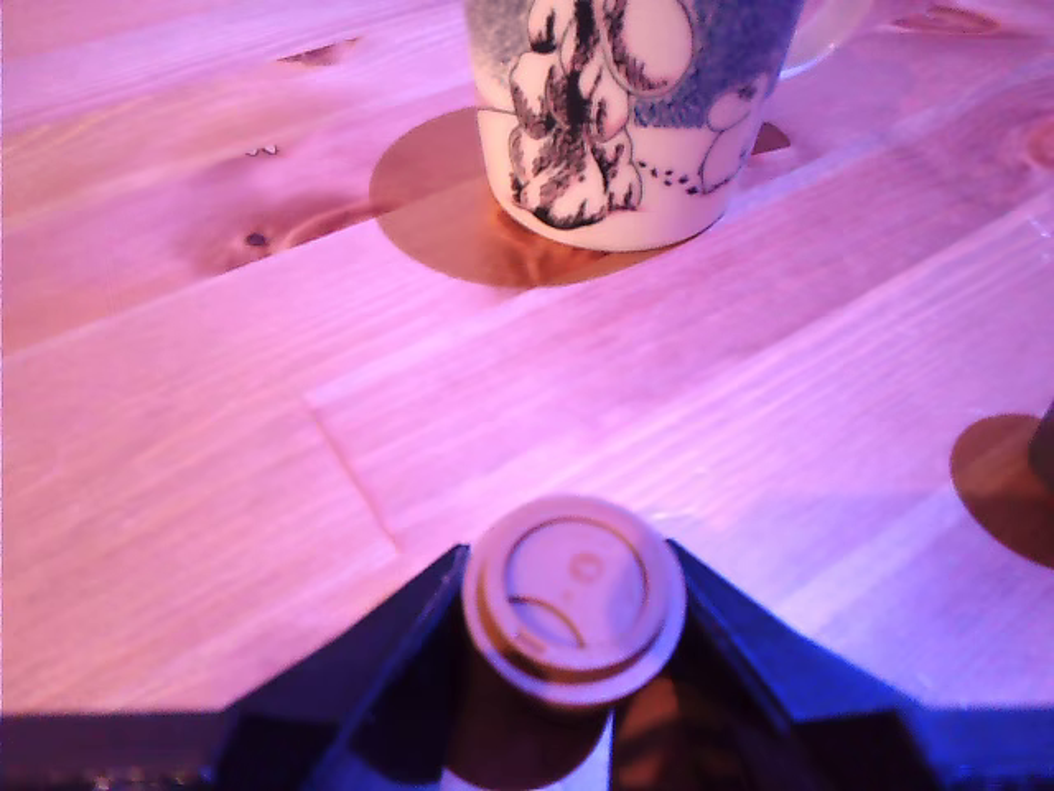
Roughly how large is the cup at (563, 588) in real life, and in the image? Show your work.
Actual span ≈ 3.0 cm
Opposite edges: (498, 523), (651, 677)
Apparent span = √((651 - 498)² + (677 - 523)²) = 217 px
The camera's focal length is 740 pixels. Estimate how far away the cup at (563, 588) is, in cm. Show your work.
Depth = focal length · actual span / apparent span = 740 · 3.0 / 217 = 10.2 cm
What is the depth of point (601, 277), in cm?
18.8
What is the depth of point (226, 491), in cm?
14.8
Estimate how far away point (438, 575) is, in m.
0.114
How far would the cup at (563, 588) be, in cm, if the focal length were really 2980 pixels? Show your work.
Depth = focal length · actual span / apparent span = 2980 · 3.0 / 217 = 41.2 cm
